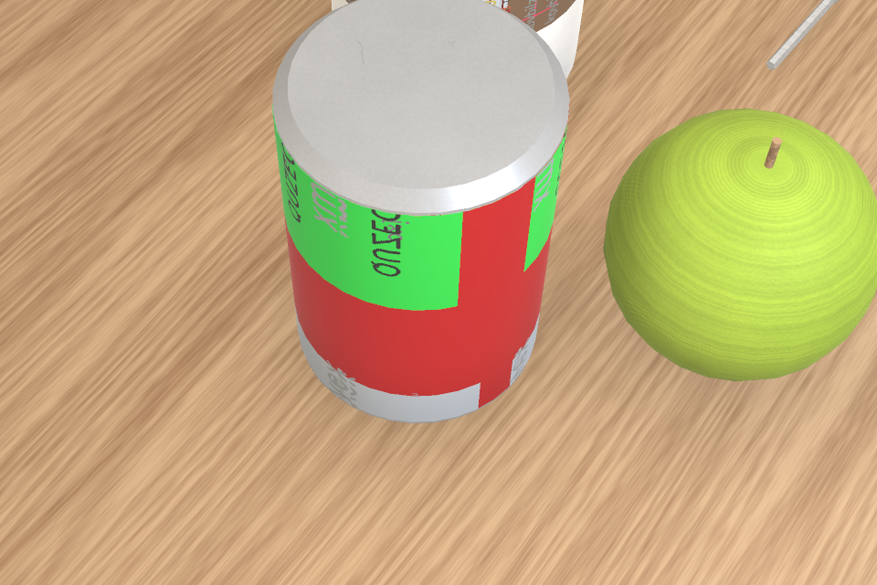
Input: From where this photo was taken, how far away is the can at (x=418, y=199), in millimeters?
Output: 325 millimeters
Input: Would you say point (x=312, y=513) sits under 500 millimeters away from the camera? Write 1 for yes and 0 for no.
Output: 1
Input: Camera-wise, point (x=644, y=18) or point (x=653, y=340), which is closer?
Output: point (x=653, y=340)
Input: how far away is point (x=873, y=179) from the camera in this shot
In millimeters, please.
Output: 471 millimeters
